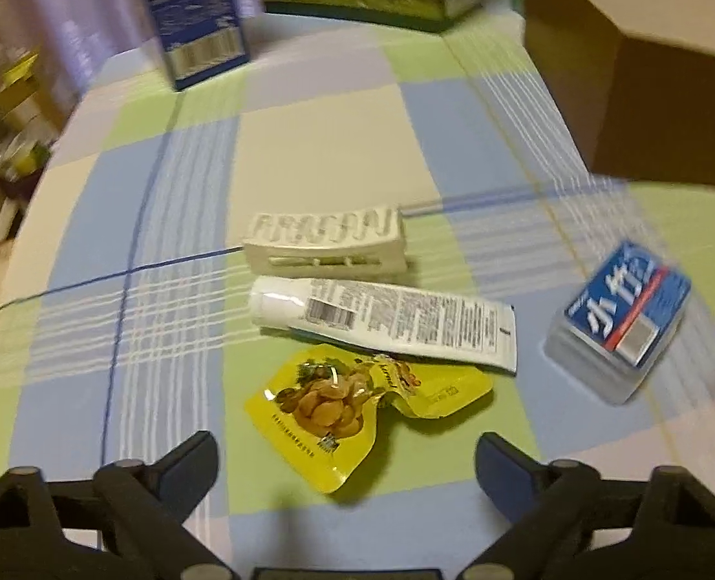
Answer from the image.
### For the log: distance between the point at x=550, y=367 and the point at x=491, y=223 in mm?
109

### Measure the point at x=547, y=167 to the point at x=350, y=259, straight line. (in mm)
185

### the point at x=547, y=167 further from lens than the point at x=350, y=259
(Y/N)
Y

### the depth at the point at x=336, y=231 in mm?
253

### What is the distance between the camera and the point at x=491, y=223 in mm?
304

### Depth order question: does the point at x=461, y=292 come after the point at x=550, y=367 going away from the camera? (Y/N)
Y

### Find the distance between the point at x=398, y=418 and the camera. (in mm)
227

